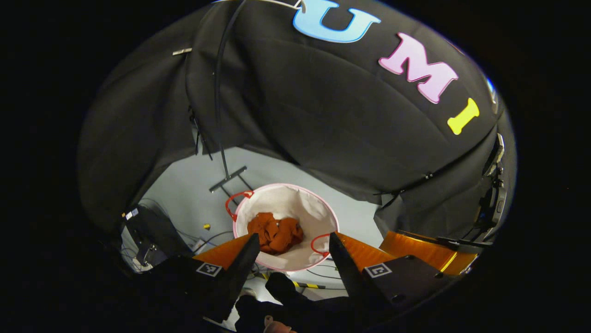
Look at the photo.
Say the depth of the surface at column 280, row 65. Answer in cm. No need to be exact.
29 cm

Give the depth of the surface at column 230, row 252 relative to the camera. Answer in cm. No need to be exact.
9 cm

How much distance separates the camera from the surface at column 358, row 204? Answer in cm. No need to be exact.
72 cm

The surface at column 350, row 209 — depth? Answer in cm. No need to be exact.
70 cm

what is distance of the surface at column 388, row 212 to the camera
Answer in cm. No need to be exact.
61 cm

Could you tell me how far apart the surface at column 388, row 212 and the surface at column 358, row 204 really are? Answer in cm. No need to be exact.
17 cm

